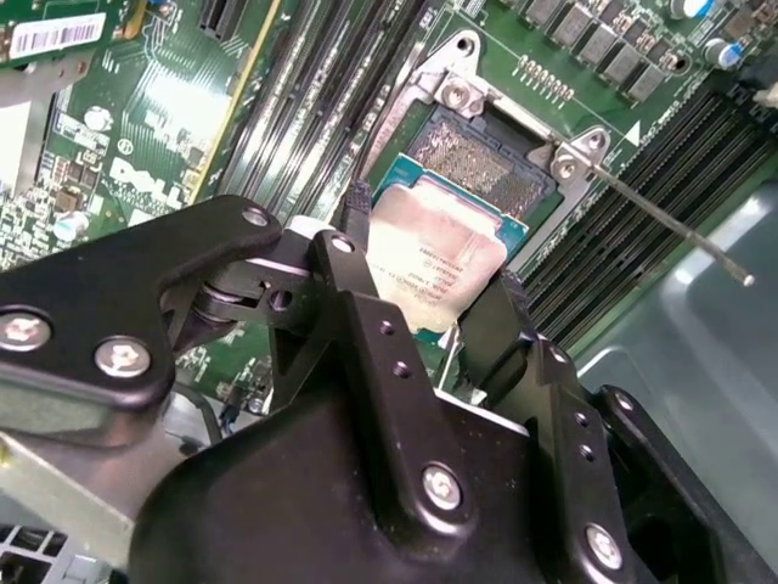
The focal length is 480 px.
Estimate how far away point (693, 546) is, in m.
0.082
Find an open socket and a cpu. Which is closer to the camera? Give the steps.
Open socket: at (480, 164), depth ~ 16.7 cm
Cpu: at (437, 271), depth ~ 14.6 cm
Compare the depths: 14.6 < 16.7
Answer: cpu
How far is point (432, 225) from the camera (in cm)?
13.8
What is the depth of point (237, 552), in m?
0.050
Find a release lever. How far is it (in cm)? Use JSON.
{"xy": [670, 224], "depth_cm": 13.0}
